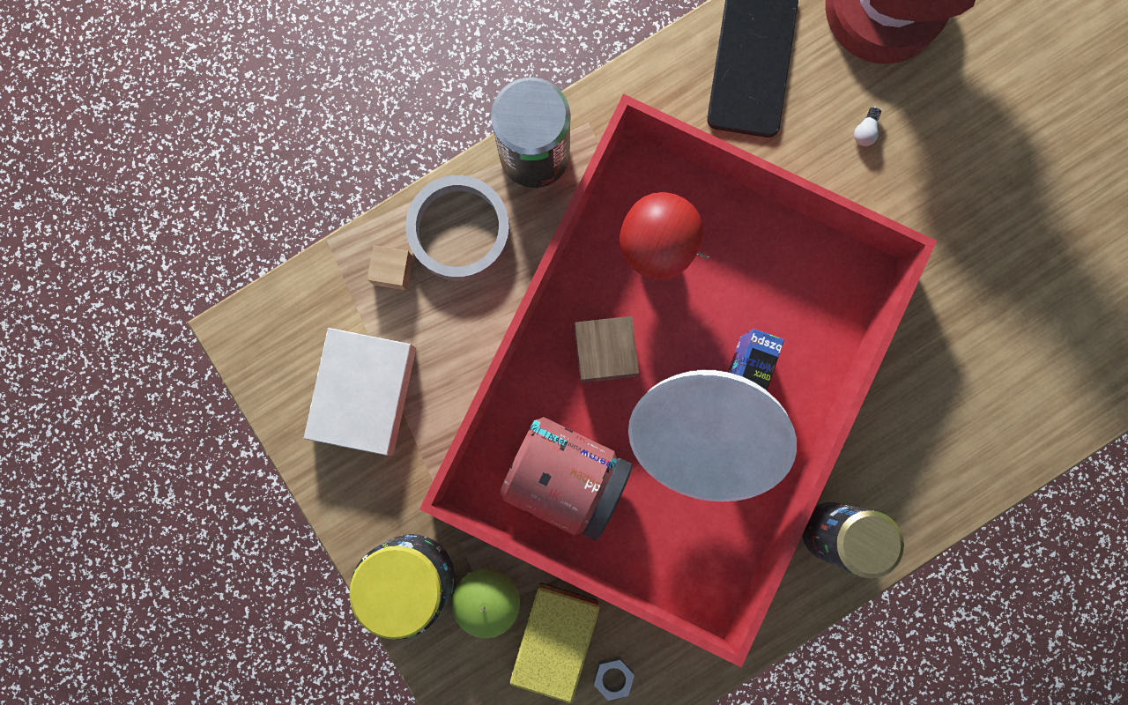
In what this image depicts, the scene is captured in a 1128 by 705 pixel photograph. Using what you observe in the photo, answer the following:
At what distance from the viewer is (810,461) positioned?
0.96 meters

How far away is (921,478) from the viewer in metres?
0.97

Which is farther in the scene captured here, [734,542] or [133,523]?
[133,523]

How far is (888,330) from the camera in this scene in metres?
0.91

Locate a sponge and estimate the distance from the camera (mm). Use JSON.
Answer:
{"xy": [555, 642], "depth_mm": 924}

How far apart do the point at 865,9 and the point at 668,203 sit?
283 millimetres

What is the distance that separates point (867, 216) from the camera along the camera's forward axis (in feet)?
3.01

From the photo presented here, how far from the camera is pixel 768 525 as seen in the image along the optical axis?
0.97 metres

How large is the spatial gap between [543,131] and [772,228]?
249mm

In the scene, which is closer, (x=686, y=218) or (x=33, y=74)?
(x=686, y=218)

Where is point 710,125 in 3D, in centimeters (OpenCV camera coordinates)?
(13.8, -21.3, 99.7)

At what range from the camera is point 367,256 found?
99.1cm

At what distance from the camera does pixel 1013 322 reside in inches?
38.81

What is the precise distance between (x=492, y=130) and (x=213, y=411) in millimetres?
709

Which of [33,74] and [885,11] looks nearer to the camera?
[885,11]

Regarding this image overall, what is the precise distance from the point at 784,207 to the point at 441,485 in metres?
0.41

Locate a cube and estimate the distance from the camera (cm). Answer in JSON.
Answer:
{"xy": [389, 267], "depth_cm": 95.8}

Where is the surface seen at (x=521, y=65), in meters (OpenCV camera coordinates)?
(-0.078, -0.526, 1.946)

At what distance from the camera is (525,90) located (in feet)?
2.89
